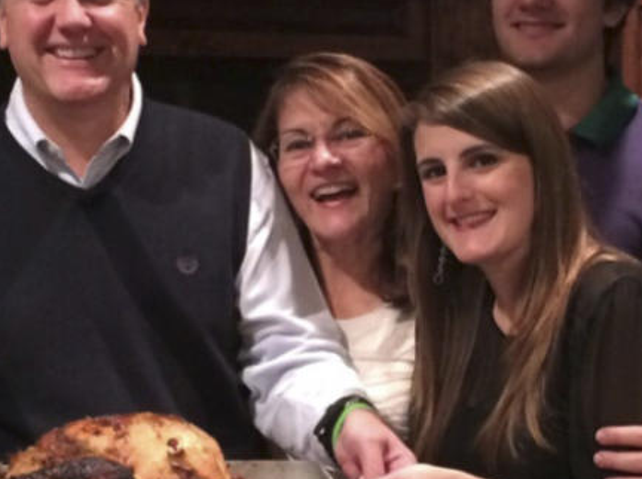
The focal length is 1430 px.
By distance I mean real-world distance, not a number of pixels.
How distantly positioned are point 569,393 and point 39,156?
2.37 feet

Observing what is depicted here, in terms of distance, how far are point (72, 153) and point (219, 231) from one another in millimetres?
213

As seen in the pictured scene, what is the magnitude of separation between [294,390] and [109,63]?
1.54ft

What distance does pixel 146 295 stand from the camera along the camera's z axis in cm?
179

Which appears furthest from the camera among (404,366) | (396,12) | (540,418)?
(396,12)

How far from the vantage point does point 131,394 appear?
1775mm

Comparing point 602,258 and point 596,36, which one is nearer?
point 602,258

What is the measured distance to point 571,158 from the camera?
1.75 m

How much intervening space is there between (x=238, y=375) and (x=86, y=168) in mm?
336

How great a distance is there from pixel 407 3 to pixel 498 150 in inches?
68.6

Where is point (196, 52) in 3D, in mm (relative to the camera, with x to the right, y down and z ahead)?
(-269, -403, 3091)

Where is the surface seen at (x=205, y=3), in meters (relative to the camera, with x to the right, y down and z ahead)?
(-0.25, -0.51, 3.10)

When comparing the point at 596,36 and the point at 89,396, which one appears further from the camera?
the point at 596,36

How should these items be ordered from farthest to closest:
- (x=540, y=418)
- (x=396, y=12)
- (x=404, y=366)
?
(x=396, y=12), (x=404, y=366), (x=540, y=418)

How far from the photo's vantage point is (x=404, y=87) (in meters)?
3.45

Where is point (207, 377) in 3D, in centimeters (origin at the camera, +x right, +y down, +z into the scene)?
(-15, 18, 182)

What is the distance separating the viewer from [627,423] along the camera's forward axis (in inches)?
61.2

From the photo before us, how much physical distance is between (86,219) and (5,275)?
0.41 feet

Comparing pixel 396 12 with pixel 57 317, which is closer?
pixel 57 317

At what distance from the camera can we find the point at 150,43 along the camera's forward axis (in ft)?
9.95

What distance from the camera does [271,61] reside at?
3.25 meters

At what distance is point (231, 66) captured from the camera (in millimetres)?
3218

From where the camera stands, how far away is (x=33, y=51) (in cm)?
176
